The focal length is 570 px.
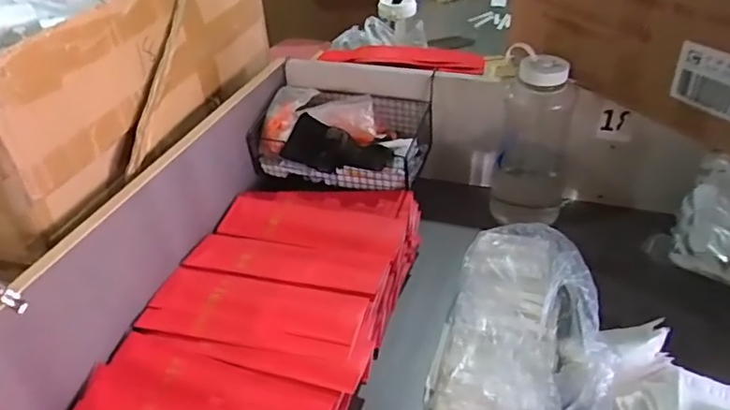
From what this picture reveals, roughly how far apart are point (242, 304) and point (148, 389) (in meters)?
0.151

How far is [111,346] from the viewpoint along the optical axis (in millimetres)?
697

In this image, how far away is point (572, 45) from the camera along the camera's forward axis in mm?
858

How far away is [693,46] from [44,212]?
0.783 meters

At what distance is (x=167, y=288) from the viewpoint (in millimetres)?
763

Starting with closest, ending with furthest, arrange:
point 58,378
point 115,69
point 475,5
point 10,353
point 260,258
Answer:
point 10,353, point 58,378, point 115,69, point 260,258, point 475,5

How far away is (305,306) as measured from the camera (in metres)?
0.725

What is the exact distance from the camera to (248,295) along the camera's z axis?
2.449 ft

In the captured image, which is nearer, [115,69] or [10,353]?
[10,353]

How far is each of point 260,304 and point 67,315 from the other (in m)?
0.220

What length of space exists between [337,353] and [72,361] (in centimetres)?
29.7

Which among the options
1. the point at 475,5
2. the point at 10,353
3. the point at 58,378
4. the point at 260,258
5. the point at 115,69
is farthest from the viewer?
the point at 475,5

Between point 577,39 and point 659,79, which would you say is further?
point 577,39

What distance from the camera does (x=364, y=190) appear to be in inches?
35.33

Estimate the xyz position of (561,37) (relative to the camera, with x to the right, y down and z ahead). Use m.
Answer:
(0.299, -0.255, 0.871)

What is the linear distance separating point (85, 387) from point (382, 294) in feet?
1.208

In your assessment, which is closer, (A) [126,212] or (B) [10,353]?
(B) [10,353]

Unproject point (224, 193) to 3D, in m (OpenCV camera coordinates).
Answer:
(-0.213, -0.018, 0.865)

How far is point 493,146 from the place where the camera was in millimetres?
951

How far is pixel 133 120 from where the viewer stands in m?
0.741

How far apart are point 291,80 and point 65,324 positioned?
536mm

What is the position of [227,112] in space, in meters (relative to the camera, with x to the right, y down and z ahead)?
(-0.205, -0.138, 0.853)

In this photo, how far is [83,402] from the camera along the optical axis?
0.638m
